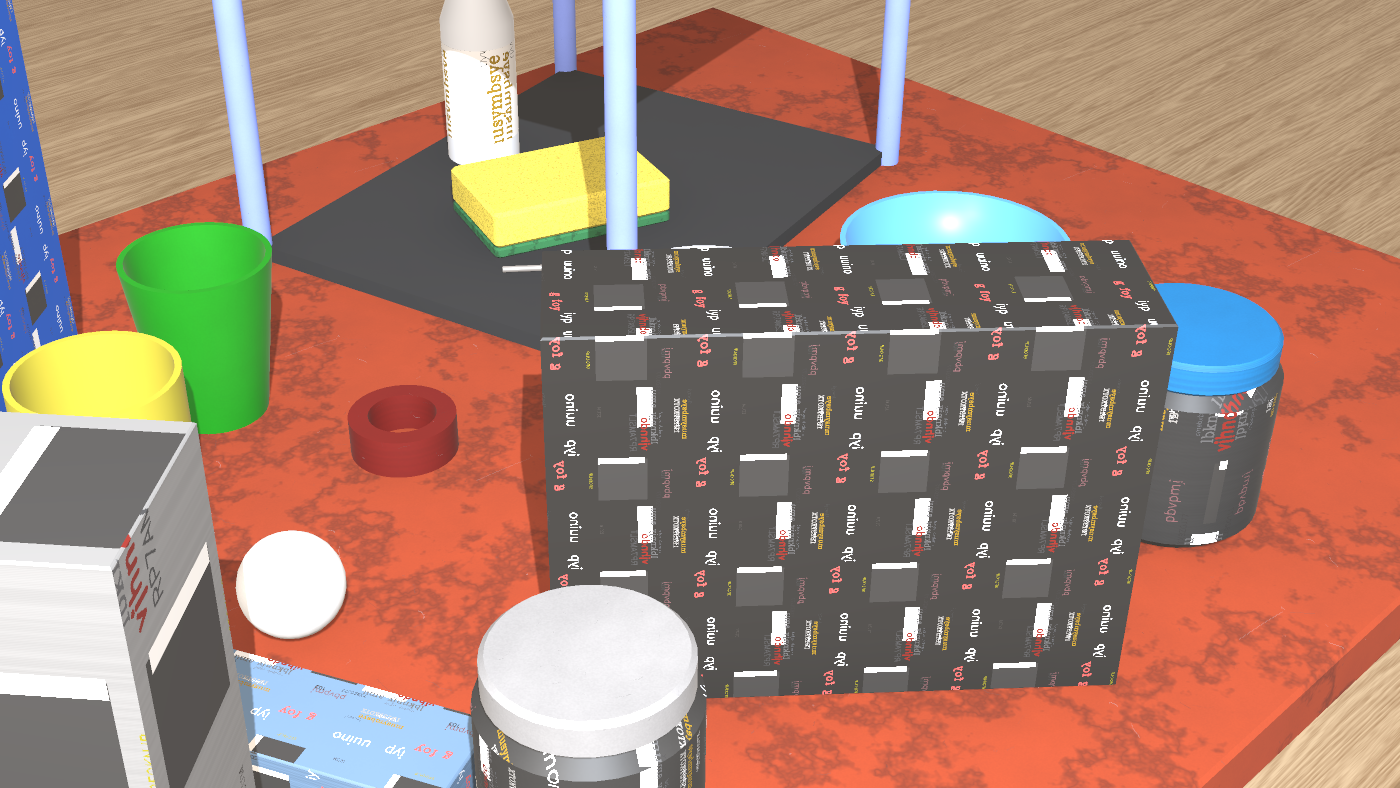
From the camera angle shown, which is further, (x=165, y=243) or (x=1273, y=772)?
(x=1273, y=772)

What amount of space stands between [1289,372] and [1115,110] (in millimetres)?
2452

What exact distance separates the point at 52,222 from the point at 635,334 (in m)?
0.381

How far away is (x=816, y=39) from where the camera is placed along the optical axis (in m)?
3.566

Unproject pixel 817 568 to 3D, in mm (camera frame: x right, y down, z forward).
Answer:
(44, 66, 688)

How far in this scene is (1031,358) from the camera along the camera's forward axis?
2.113ft

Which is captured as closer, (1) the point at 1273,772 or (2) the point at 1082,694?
(2) the point at 1082,694

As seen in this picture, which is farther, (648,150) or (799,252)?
(648,150)

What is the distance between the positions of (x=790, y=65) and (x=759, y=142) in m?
0.150

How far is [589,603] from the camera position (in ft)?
1.955

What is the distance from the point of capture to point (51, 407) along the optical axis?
0.804 m

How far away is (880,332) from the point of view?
63.5cm

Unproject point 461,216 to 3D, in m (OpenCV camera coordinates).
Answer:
(-0.136, -0.101, 1.046)

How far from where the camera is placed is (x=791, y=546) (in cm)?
68.2

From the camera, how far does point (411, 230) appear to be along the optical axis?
1.035 m

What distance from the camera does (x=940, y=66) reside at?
3457 millimetres

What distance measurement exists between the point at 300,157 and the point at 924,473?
1.964ft
